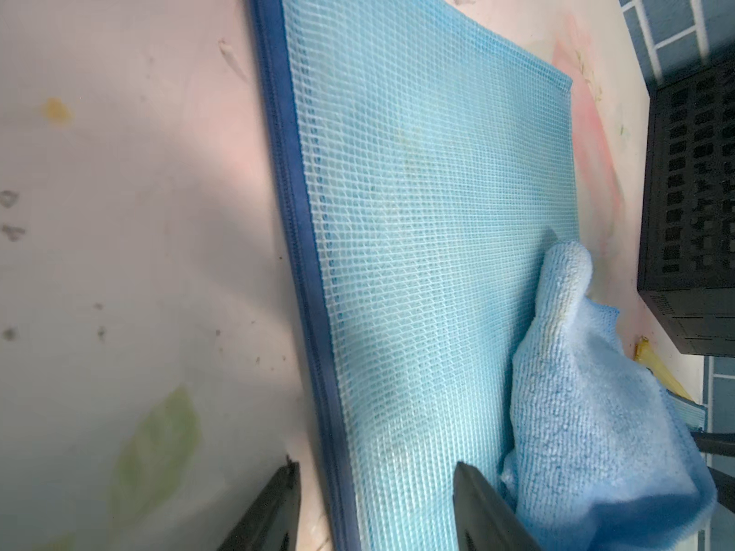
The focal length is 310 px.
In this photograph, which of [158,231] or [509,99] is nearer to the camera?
[158,231]

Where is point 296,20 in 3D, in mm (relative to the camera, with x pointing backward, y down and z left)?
(-104, -76, 23)

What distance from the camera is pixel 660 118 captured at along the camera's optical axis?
376mm

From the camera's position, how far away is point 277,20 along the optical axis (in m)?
0.101

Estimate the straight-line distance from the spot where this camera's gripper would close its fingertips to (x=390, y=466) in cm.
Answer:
2.6

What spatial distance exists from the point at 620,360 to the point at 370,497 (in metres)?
0.167

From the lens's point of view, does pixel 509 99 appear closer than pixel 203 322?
No

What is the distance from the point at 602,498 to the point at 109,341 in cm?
20.7

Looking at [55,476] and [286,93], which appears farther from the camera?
[286,93]

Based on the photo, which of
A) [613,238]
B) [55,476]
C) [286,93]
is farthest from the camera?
[613,238]

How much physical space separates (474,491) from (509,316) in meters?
0.108

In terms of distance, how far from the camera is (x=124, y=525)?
7.0cm

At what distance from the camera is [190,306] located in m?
0.083

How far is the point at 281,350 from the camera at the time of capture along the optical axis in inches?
3.72

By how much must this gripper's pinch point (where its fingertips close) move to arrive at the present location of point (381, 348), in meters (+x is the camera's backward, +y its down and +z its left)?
(-0.023, -0.030, -0.003)

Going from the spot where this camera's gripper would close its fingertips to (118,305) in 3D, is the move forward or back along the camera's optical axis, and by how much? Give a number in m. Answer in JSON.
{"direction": "back", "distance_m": 0.018}

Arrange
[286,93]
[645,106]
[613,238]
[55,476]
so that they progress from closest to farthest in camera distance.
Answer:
[55,476], [286,93], [613,238], [645,106]

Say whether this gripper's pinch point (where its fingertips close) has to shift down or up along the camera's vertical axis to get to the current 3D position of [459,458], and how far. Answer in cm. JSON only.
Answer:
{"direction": "down", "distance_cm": 2.3}

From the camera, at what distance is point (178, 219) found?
83 mm

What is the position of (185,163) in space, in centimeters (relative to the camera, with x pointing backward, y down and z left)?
(-8.5, -2.8, 4.8)

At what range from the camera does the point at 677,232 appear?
32.1 centimetres

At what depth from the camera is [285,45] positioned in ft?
0.333

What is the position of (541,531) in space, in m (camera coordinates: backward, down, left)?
(-0.135, 0.112, -0.081)

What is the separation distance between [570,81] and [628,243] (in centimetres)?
17.9

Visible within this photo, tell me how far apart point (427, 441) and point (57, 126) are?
144 millimetres

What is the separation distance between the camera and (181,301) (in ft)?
0.267

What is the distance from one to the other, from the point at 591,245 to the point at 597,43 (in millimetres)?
171
